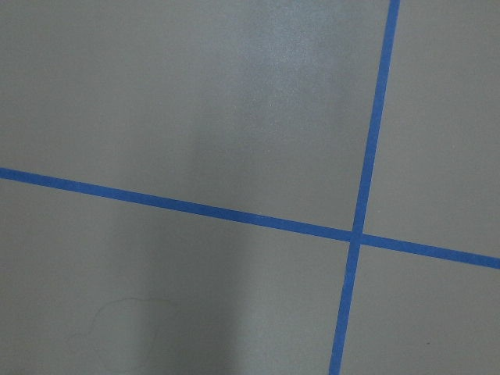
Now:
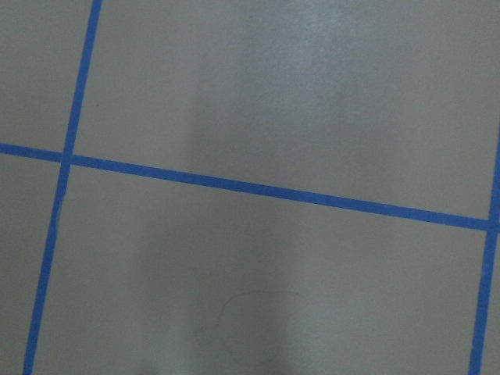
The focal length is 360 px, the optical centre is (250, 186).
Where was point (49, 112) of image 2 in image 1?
out of view
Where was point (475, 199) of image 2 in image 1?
[338, 211]
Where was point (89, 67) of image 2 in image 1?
out of view
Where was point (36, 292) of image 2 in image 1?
out of view
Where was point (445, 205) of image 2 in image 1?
[310, 217]
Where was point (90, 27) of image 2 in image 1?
out of view
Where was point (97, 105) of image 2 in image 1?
out of view
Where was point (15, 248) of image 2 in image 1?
out of view
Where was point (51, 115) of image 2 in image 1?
out of view
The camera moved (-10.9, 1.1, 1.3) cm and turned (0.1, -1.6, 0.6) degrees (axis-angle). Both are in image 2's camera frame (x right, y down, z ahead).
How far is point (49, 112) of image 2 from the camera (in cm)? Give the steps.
Match in image 1: out of view, so can't triangulate
Estimated depth ≈ 34.8 cm
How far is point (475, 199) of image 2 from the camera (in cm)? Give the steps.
Match in image 1: (338, 211)
Lens distortion: small
With the camera's turn undone = (338, 211) rotated by (-0.1, 1.6, -0.6) degrees = (349, 211)
Parallax in x = 349 - 475 = -126 px
Pixels from centre = 349 - 250 = 99 px
Depth = (focal length · move right - pixels from centre · move ahead) / parallax = (360 · (-10.9) - 99 · 1.3) / (-126) = (-3924 - 128.7) / (-126) = -4052.7 / (-126) = 32.2 cm
